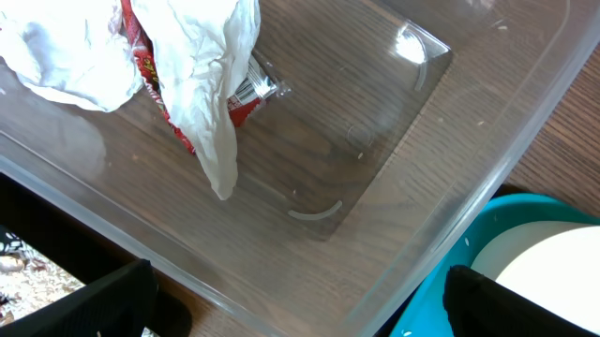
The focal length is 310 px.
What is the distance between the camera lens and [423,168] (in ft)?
0.68

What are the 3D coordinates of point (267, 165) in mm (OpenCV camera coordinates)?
(-24, -3, 214)

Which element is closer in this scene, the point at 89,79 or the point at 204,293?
the point at 89,79

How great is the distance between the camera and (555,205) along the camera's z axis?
19.8cm

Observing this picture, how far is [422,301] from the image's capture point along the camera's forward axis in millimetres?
210

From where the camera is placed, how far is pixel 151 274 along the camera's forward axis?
9.5 cm

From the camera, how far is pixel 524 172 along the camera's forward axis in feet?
0.67

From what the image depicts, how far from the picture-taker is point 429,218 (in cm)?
21.4

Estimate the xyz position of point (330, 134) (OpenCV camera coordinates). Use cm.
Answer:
(2.0, -2.4, 20.8)

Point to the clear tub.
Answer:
(376, 160)

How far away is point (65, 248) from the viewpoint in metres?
0.22

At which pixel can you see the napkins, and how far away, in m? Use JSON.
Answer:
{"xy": [202, 65], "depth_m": 0.164}

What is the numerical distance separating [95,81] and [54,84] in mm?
25

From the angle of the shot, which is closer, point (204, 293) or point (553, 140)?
point (553, 140)

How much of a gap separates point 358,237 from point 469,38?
0.15 metres

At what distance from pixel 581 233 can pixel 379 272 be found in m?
0.12

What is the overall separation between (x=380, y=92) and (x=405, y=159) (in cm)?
4.9

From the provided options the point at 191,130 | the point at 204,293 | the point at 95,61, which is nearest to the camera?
the point at 191,130

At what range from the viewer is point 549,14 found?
0.620 feet
